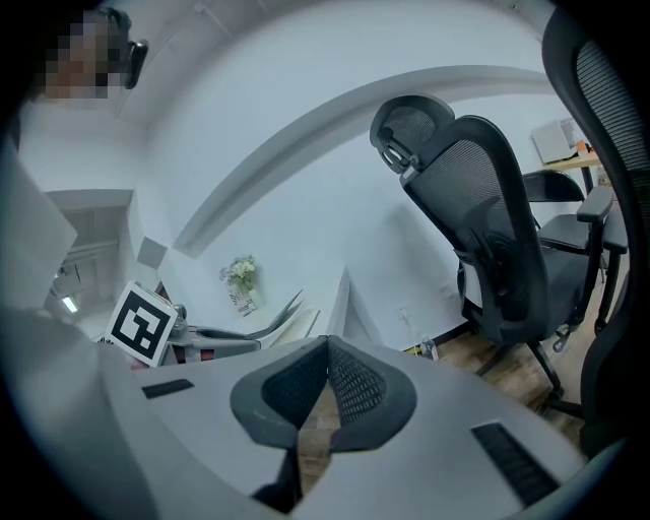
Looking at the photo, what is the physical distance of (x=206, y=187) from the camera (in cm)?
70.3

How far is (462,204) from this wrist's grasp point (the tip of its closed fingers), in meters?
0.461

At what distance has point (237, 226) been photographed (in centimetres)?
88.5

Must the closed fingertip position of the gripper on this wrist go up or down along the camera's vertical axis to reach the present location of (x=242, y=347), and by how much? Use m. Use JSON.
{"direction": "down", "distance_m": 0.067}

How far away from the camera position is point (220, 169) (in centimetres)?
66.4

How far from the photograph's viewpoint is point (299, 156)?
2.410 feet

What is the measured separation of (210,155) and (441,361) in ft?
5.971

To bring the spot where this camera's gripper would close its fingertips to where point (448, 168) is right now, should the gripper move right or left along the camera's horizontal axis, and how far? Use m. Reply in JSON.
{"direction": "right", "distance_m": 0.284}

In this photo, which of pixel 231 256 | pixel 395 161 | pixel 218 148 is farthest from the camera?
pixel 231 256

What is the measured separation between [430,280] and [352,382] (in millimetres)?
850

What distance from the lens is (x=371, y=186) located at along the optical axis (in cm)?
70.3

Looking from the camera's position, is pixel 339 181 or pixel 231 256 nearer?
pixel 339 181

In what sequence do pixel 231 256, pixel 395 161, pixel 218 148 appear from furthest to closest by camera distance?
pixel 231 256 → pixel 218 148 → pixel 395 161

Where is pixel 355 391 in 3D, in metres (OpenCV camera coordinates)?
(0.017, 0.076, 0.073)

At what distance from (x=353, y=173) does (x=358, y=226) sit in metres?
0.277

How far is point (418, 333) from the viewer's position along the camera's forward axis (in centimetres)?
80.4

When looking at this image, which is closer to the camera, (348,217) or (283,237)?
(348,217)

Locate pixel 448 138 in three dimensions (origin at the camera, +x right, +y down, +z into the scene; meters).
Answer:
(0.239, -0.243, 0.206)

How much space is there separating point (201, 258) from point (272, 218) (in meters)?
0.727

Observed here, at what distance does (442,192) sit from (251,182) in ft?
3.124

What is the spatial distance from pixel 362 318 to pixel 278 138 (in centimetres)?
106.1

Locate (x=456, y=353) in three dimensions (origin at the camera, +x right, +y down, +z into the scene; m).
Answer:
(0.763, 0.548, 0.664)

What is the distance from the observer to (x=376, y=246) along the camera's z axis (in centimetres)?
75.8

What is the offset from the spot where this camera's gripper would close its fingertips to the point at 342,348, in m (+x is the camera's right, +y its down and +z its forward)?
(0.017, 0.004, -0.014)

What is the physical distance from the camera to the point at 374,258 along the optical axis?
2.530ft

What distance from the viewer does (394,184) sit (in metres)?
0.679
